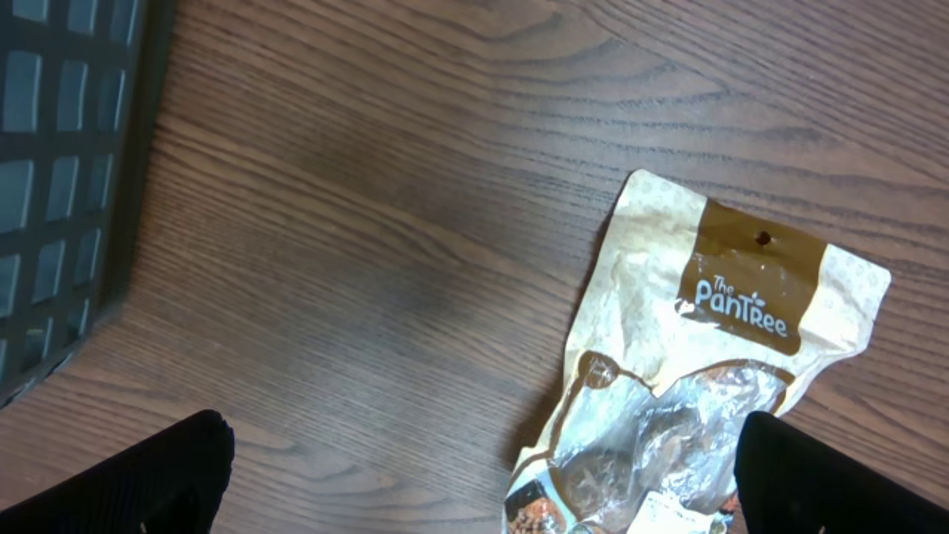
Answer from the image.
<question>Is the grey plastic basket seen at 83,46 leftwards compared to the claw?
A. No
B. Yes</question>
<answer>B. Yes</answer>
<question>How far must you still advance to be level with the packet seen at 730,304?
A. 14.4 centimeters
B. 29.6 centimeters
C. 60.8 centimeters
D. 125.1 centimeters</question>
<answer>A. 14.4 centimeters</answer>
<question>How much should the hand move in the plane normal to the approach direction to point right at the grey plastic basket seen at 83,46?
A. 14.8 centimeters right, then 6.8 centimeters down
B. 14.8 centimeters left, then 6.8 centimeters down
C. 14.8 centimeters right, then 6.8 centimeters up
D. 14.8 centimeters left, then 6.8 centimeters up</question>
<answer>D. 14.8 centimeters left, then 6.8 centimeters up</answer>
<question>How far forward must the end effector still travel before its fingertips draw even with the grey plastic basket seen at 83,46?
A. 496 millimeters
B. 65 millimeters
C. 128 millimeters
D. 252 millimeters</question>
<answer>C. 128 millimeters</answer>
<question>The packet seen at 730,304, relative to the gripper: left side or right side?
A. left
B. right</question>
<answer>B. right</answer>
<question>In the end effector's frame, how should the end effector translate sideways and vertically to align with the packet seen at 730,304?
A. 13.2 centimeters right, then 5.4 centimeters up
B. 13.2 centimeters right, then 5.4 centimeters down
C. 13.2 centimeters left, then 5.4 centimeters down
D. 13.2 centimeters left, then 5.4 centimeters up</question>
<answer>B. 13.2 centimeters right, then 5.4 centimeters down</answer>
